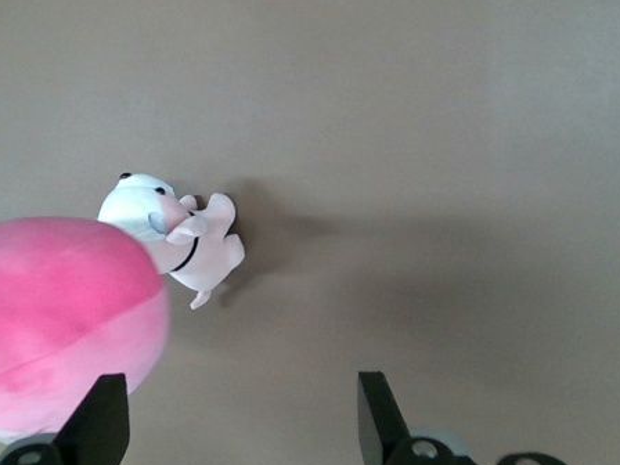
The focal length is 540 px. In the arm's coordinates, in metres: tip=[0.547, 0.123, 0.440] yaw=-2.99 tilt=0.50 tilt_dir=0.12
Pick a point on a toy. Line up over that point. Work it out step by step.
Toy: pixel (186, 237)
Where the gripper would land: (467, 214)
Error right in the picture ≈ -0.260 m
Error up in the picture ≈ -0.021 m
Picture right, in the arm's axes = (cos(yaw), sin(yaw)) = (cos(-2.99), sin(-2.99)) = (-0.989, -0.151)
Picture up, in the arm's axes = (-sin(yaw), cos(yaw)) = (0.151, -0.989)
Move = error right * picture right + error up * picture up = -0.260 * (-0.989, -0.151) + (-0.021) * (0.151, -0.989) = (0.254, 0.060) m
New position = tip + move = (0.547, 0.123) + (0.254, 0.060) = (0.801, 0.183) m
Length of the move = sqrt(0.254^2 + 0.060^2) = 0.261 m
Already lined up (within 0.02 m)? 0.261 >= 0.02, so no
